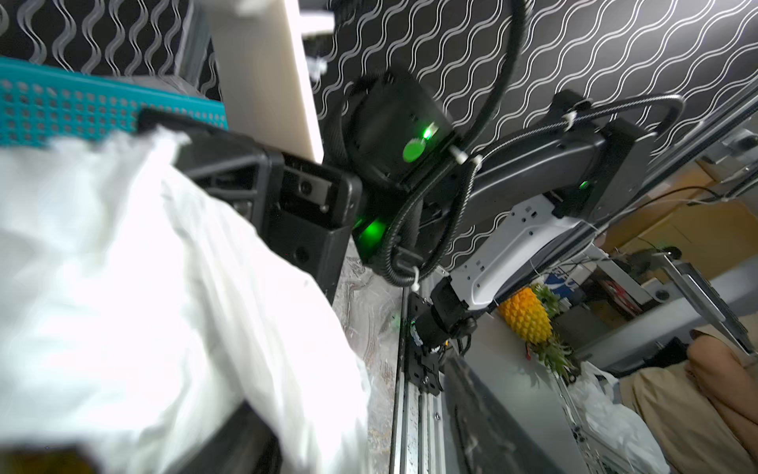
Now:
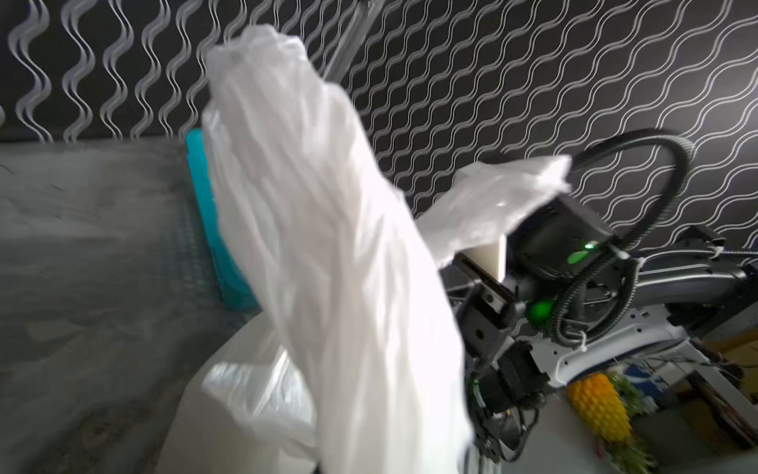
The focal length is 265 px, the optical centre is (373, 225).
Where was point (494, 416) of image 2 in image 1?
[432, 351]
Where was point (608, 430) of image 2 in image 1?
[535, 334]
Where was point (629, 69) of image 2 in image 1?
out of view
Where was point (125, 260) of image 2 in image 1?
out of view
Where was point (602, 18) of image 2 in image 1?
out of view
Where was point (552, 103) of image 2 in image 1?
[461, 13]
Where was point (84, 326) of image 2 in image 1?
out of view
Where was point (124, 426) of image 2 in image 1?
out of view
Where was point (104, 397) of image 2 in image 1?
out of view
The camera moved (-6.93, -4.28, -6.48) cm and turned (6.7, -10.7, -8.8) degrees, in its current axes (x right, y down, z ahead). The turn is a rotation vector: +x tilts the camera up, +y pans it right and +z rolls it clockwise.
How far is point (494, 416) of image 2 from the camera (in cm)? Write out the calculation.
In image 1: (432, 351)
Lens distortion: small, but non-square pixels can throw off triangulation
Depth by eye ≈ 50.2 cm
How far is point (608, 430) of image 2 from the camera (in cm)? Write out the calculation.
In image 1: (535, 334)
Lens distortion: small, but non-square pixels can throw off triangulation
Depth by eye ≈ 67.6 cm
